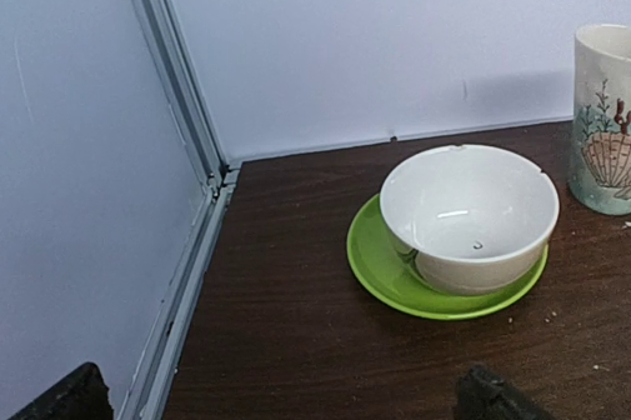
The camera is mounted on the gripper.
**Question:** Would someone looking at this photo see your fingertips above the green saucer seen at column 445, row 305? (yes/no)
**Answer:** No

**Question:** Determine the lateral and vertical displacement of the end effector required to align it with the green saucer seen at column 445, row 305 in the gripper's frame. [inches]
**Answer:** 4.1 in to the right, 3.5 in down

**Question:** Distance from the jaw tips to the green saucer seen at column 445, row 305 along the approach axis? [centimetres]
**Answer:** 12.8 cm

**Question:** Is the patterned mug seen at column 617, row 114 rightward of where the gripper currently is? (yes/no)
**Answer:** Yes

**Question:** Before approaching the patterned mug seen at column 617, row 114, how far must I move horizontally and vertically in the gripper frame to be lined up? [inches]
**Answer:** 9.4 in to the right, 1.3 in up

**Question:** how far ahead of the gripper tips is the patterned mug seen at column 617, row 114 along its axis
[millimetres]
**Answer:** 166 mm

